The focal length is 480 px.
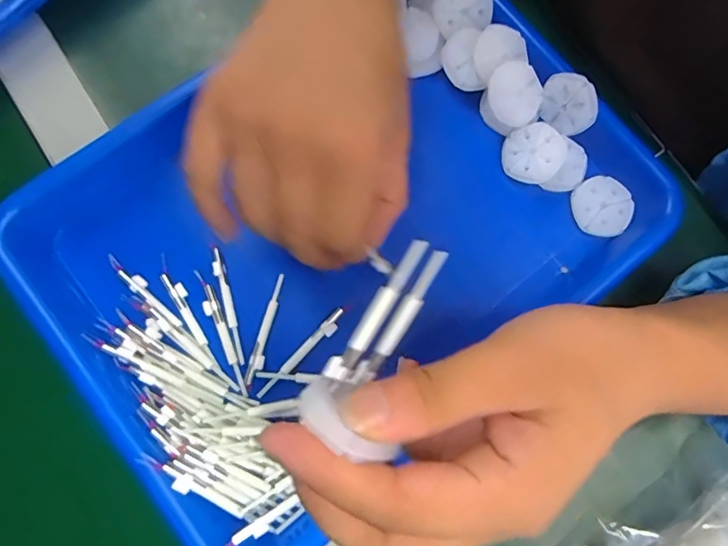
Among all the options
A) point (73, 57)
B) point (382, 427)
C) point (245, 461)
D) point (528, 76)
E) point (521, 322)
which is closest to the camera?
point (382, 427)

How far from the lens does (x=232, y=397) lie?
0.895 feet

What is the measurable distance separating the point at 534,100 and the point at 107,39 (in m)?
0.284

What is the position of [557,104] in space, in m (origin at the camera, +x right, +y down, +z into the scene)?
(0.123, -0.106, 0.291)

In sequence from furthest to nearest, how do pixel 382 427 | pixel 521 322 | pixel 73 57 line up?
pixel 73 57 > pixel 521 322 > pixel 382 427

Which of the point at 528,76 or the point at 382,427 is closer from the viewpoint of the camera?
the point at 382,427

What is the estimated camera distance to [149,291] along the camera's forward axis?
0.292m

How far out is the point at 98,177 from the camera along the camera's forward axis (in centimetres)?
29.0

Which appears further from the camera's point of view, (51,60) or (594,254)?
(51,60)

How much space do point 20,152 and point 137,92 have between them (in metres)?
0.185

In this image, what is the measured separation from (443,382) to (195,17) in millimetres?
311

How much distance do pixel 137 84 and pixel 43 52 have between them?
6.7cm

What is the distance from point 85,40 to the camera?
0.337 m

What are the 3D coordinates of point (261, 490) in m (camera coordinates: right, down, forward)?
(-0.052, 0.112, 0.259)

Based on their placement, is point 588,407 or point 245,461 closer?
point 588,407

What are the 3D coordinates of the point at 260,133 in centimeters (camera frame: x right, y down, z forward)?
(-4.2, -5.8, 20.6)

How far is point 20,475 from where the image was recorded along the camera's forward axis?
16.13 inches

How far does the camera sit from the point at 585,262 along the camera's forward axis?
286 mm

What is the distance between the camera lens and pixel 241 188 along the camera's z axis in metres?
0.231

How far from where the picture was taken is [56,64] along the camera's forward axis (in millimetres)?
334

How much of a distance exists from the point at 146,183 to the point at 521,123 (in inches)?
8.97

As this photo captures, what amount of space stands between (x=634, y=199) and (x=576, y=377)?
17.7cm

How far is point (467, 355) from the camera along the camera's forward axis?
0.171 m
